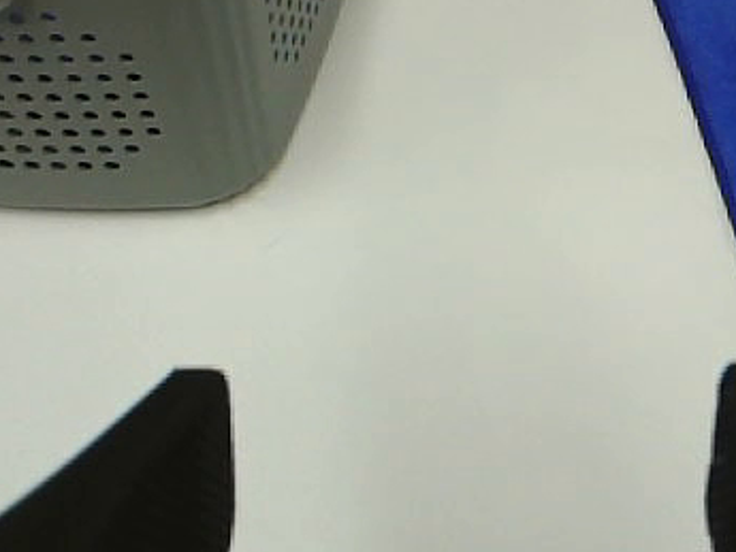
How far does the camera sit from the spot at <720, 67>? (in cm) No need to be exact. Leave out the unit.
49
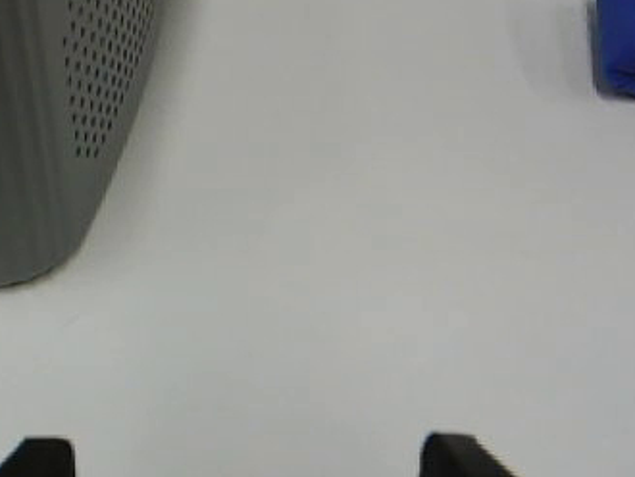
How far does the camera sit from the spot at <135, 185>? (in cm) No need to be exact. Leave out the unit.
49
